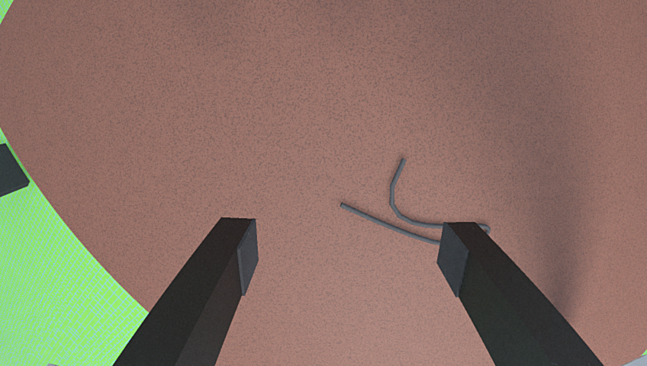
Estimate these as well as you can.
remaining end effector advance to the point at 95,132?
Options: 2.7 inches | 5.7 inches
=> 5.7 inches
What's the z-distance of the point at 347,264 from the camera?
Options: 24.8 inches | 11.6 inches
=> 11.6 inches
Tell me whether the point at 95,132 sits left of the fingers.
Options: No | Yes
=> Yes
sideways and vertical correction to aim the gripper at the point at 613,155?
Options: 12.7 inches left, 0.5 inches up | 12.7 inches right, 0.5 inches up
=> 12.7 inches right, 0.5 inches up
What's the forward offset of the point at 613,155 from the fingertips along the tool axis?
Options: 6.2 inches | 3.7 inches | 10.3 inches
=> 6.2 inches
